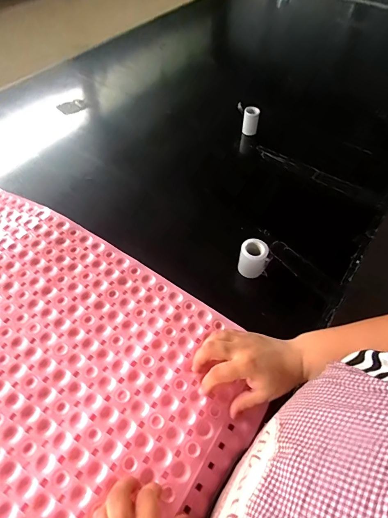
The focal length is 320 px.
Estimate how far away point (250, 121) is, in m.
0.91
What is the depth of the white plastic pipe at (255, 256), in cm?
62.3
